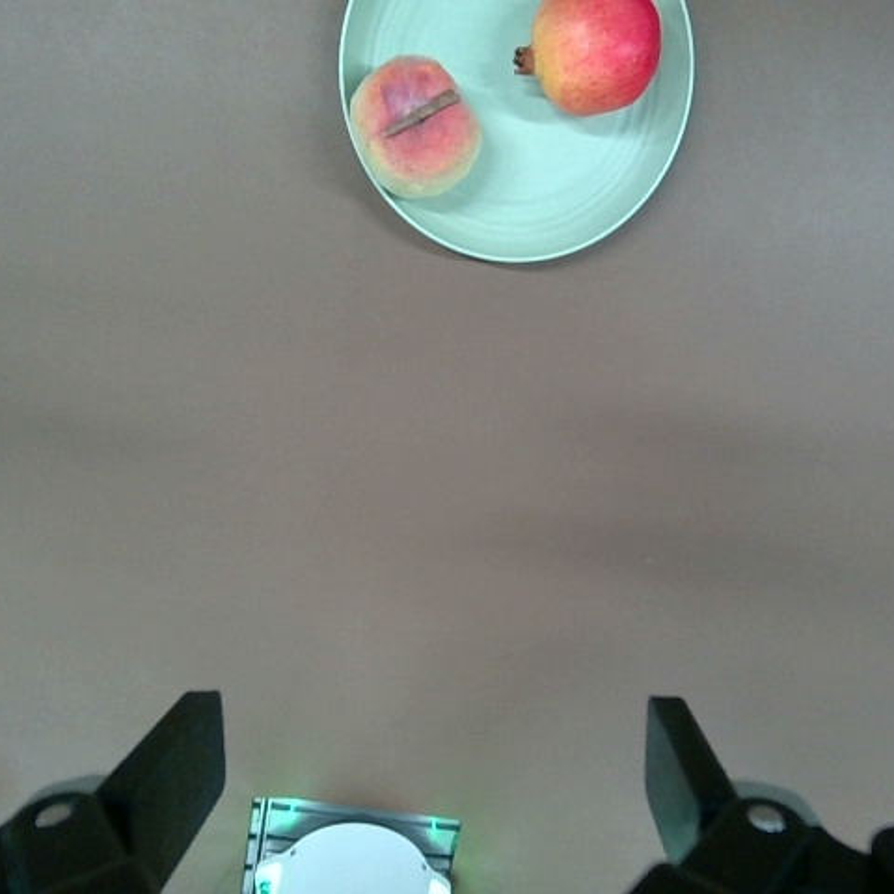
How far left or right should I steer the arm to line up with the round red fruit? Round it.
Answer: 3 in to the right
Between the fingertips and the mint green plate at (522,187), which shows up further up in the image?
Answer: the mint green plate at (522,187)
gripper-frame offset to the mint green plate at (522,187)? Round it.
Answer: 1 in to the right, then 8 in up, then 14 in forward
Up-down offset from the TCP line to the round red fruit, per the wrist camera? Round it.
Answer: 10 in up
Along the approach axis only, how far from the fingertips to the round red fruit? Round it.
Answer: 11 in
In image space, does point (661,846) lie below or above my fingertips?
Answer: below
